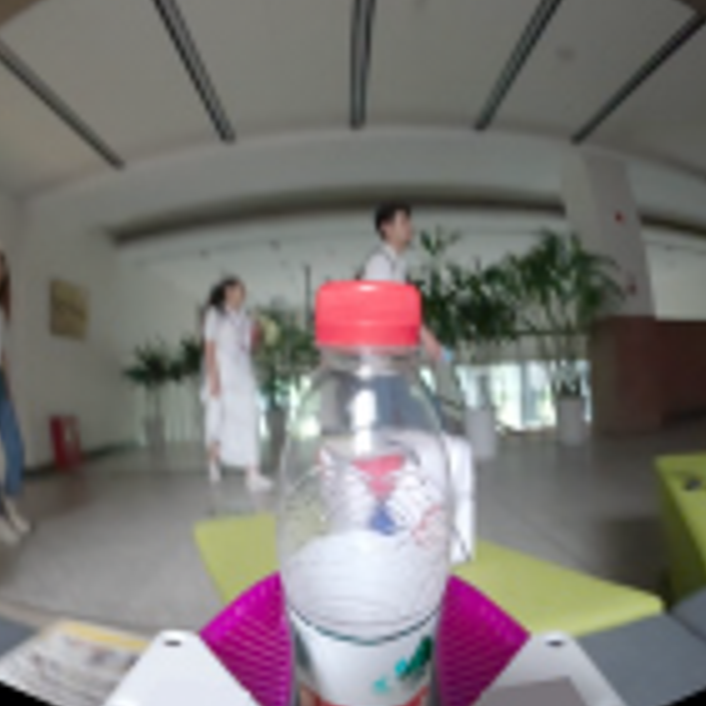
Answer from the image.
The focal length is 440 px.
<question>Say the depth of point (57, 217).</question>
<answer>14.1 feet</answer>
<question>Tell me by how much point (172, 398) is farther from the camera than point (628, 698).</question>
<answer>19.9 feet</answer>
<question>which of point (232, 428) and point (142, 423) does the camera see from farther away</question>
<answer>point (142, 423)</answer>
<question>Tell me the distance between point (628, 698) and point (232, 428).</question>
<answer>9.9 feet</answer>
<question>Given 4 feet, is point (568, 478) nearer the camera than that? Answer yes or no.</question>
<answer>no</answer>
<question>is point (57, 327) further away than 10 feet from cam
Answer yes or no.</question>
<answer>yes</answer>
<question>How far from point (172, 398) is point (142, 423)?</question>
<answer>2.1 feet</answer>
